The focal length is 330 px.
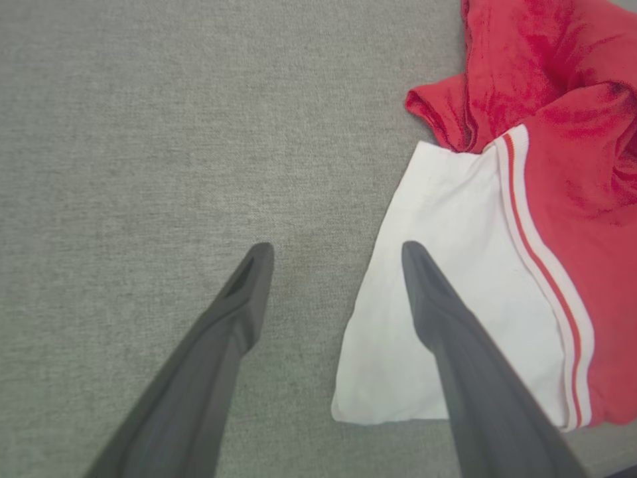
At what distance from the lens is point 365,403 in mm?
148

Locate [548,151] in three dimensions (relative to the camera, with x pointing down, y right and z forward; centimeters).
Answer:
(-4.7, 12.3, 16.0)

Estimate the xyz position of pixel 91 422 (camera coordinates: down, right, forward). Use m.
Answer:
(0.074, -0.091, 0.137)

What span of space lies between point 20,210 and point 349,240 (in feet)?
0.496

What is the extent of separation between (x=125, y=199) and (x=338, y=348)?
0.121 meters

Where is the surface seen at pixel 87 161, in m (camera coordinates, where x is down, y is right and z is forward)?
(-0.037, -0.111, 0.163)

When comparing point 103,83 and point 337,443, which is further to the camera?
point 103,83

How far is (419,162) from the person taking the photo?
167mm

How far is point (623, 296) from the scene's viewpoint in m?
0.148

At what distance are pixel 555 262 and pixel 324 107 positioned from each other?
0.151 metres

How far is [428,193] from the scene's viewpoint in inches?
6.53

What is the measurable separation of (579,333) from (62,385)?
0.763 ft

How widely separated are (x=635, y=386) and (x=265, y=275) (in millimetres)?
193

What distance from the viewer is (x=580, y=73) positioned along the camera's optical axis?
16.2 cm

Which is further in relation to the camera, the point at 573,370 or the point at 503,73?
the point at 503,73

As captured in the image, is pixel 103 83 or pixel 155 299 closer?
pixel 155 299

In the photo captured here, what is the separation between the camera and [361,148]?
0.177 meters

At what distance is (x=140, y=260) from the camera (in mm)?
152

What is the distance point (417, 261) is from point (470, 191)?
9.7 cm

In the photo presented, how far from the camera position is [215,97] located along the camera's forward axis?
0.590 ft

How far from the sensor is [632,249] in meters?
0.154
